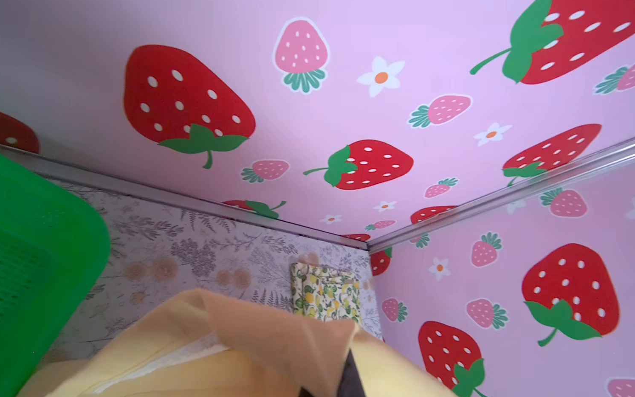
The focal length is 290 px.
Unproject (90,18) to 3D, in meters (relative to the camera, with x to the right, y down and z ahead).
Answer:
(-0.214, -0.161, 0.281)

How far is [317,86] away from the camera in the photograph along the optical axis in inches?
14.63

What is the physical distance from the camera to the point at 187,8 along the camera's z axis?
0.28 meters

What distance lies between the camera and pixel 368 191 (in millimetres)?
644

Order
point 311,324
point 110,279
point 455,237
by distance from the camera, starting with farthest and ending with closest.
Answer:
point 455,237 → point 110,279 → point 311,324

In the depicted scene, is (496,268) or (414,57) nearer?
(414,57)

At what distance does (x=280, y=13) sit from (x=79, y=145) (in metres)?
0.34

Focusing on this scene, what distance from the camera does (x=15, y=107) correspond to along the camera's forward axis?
36.0cm

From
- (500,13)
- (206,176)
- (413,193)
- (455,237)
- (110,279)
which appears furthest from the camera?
(455,237)

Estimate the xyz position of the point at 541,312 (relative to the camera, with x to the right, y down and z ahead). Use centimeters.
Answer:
(50.4, 23.8, 61.1)

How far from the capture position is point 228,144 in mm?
450

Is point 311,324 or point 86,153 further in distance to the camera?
point 86,153

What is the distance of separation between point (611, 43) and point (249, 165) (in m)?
0.55

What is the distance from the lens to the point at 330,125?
43.5 cm

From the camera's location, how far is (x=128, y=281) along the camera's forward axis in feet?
1.46

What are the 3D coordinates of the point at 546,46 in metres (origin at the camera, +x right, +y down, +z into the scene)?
(0.300, -0.185, 0.350)

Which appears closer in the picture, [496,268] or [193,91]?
[193,91]

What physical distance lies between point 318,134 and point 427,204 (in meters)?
0.42

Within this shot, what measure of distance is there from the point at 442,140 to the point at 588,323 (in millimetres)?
475

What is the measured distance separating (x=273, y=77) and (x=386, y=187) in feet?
1.22

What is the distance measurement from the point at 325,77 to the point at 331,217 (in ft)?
1.42

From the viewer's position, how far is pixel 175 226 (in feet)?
1.70

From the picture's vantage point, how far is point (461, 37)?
32.9 cm
